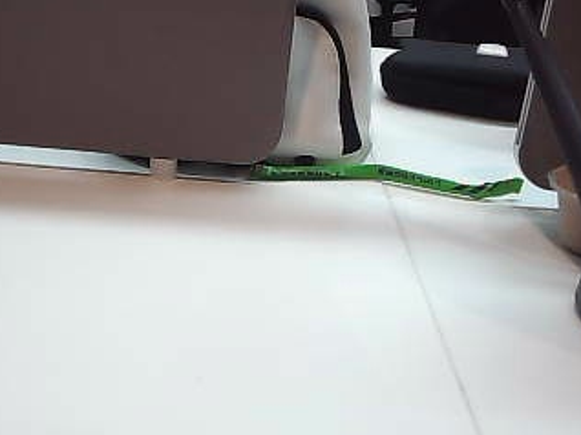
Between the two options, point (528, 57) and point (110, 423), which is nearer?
point (110, 423)

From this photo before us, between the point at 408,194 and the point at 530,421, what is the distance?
33.7 cm

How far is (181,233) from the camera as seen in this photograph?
24.79 inches

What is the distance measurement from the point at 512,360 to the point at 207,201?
0.951 ft

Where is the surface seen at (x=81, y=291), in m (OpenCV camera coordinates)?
(-0.134, 0.048, 0.524)

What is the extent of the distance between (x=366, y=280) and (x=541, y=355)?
126 millimetres

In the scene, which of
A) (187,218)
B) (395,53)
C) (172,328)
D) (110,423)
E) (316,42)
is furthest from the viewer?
(395,53)

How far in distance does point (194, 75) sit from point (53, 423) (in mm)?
375

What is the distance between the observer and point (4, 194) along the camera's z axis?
0.661 meters

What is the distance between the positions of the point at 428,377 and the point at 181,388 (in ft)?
0.465

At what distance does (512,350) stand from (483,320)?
0.036 meters

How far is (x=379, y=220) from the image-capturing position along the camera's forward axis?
701 millimetres

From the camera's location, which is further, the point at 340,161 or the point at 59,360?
the point at 340,161

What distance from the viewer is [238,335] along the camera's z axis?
499mm

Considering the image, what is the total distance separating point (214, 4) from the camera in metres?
0.676

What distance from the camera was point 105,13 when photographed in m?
0.674

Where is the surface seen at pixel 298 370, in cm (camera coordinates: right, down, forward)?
(0.4, 8.6, 47.1)

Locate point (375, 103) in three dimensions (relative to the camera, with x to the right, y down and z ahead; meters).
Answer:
(0.108, -0.147, 1.083)

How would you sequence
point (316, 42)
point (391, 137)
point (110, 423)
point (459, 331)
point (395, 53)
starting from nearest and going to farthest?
point (110, 423)
point (459, 331)
point (316, 42)
point (391, 137)
point (395, 53)

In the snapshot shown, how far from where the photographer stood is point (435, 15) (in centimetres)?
341.1

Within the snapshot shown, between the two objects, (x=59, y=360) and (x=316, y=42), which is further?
(x=316, y=42)

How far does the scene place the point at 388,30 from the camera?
3714 millimetres

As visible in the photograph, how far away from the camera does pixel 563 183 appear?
27.41 inches
